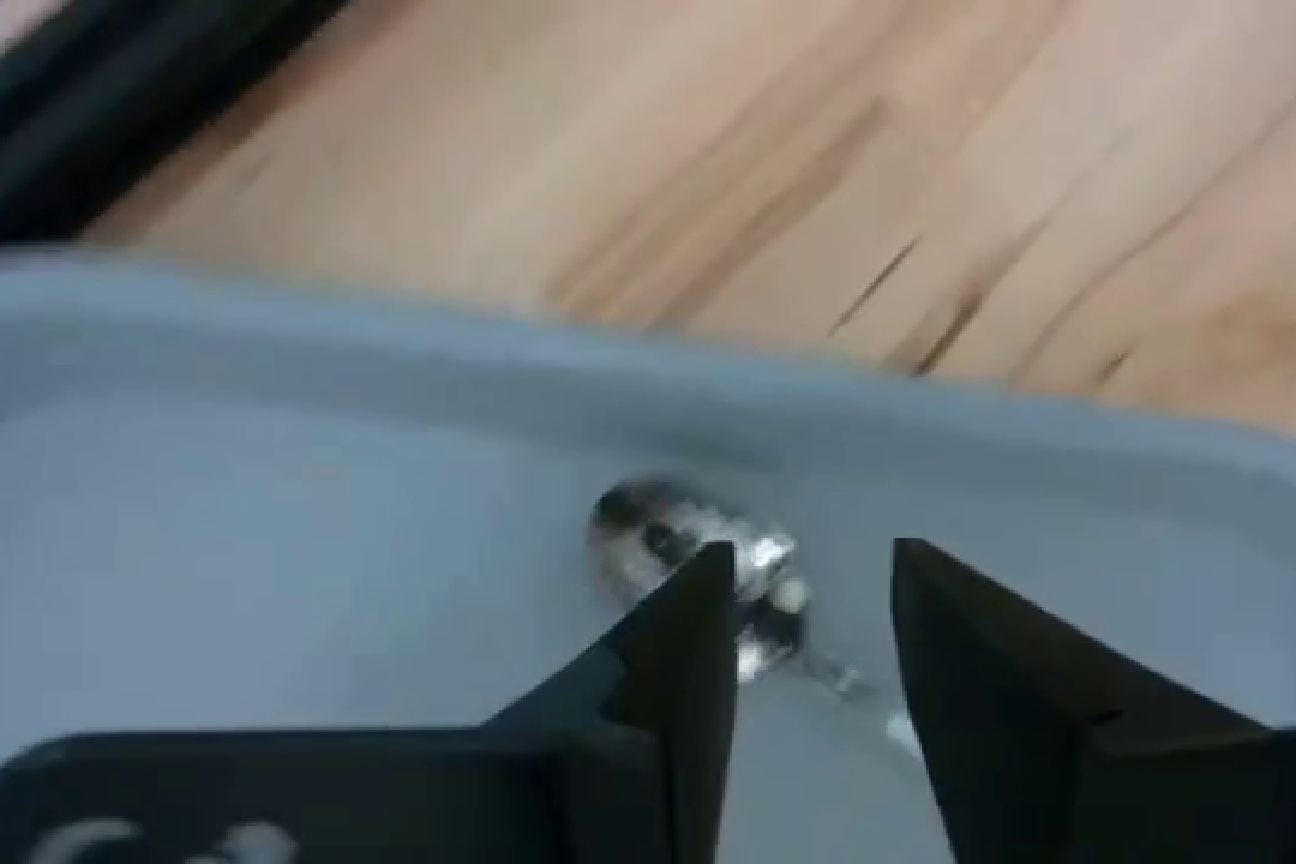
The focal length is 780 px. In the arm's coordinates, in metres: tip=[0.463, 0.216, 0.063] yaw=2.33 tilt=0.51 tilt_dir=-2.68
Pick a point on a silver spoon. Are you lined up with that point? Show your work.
Silver spoon: at (656, 519)
Spot straight below the gripper: (753, 567)
Gap right in the picture ≈ -0.019 m
Gap up in the picture ≈ 0.010 m
Picture right, in the arm's axes = (cos(yaw), sin(yaw)) = (cos(2.33), sin(2.33)) = (-0.688, 0.725)
Picture up, in the arm's axes = (-sin(yaw), cos(yaw)) = (-0.725, -0.688)
Move = gap right · picture right + gap up · picture up = -0.019 · (-0.688, 0.725) + 0.010 · (-0.725, -0.688) = (0.006, -0.021) m
Goal = tip + move = (0.463, 0.216) + (0.006, -0.021) = (0.469, 0.195) m
Distance to move = √(0.006² + (-0.021)²) = 0.022 m
Lined up (within 0.02 m)? 0.022 ≥ 0.02, so no
